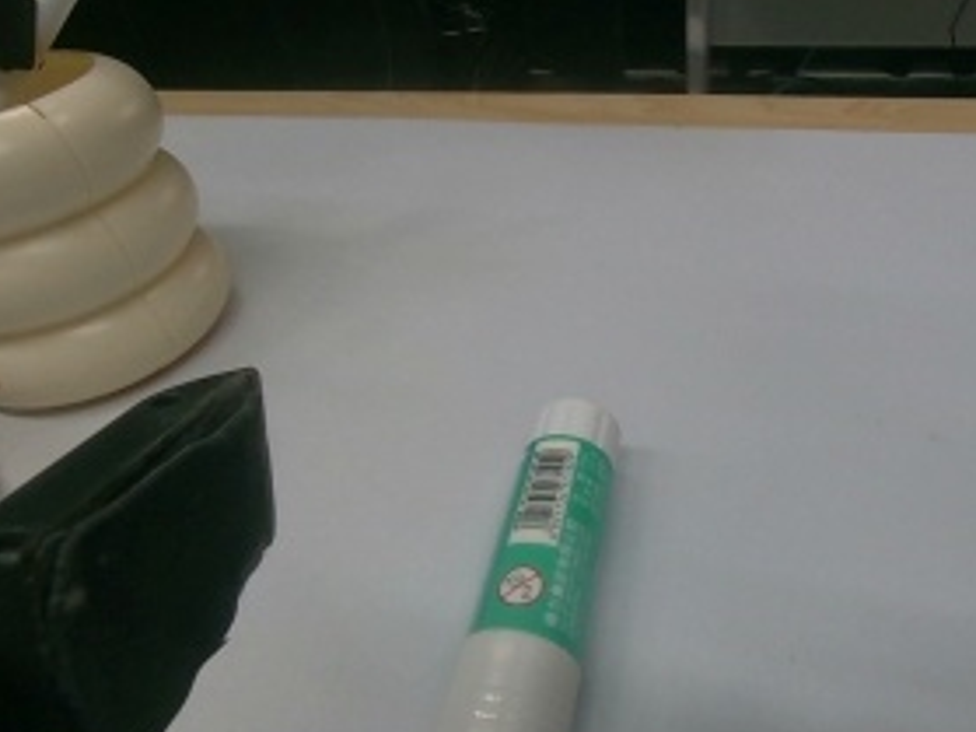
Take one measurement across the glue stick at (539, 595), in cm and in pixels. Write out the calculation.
Real span ≈ 2.3 cm
Endpoints: (488, 584), (591, 608)
Apparent span = √((591 - 488)² + (608 - 584)²) = 106 px
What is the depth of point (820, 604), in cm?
17.8
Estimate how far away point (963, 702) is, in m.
0.157
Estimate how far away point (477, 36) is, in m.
1.871
